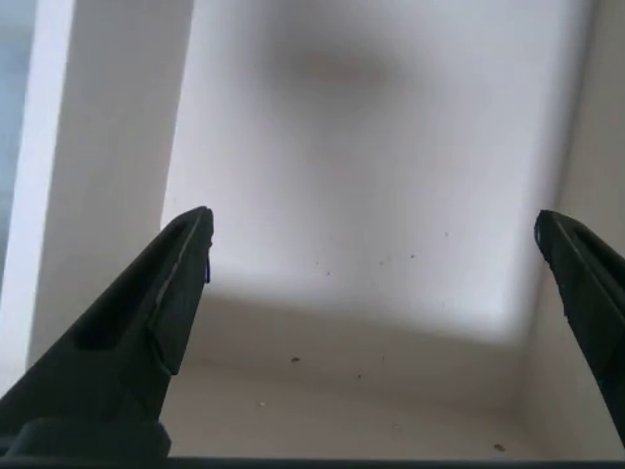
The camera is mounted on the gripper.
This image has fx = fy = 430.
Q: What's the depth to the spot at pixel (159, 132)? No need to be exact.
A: Estimated at 13 in.
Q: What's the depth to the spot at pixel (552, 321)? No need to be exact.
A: Estimated at 12 in.
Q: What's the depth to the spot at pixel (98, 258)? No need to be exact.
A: Estimated at 11 in.
